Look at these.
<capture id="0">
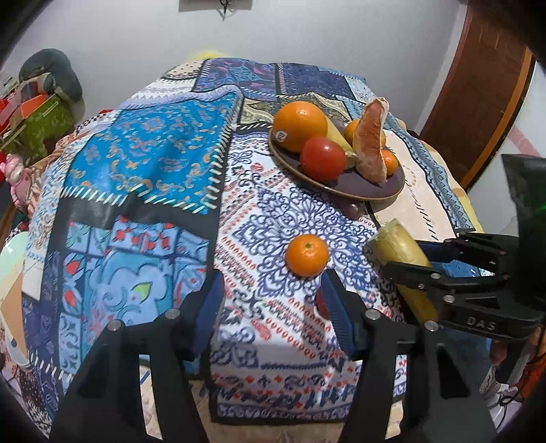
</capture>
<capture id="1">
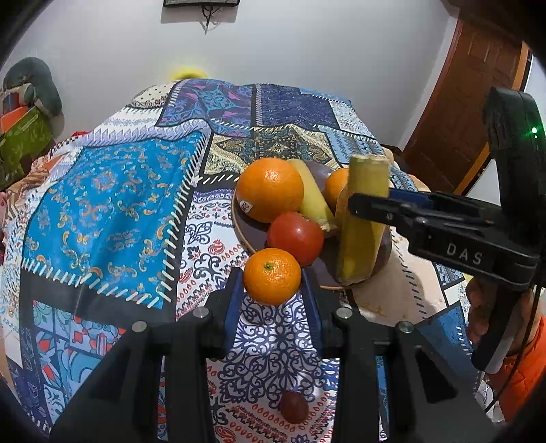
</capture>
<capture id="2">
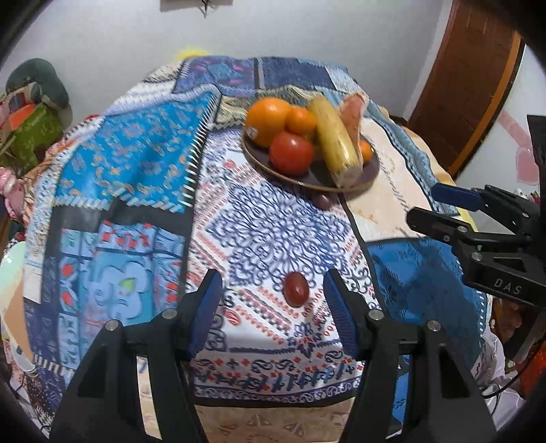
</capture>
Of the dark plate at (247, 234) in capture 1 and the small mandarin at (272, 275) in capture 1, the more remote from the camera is the dark plate.
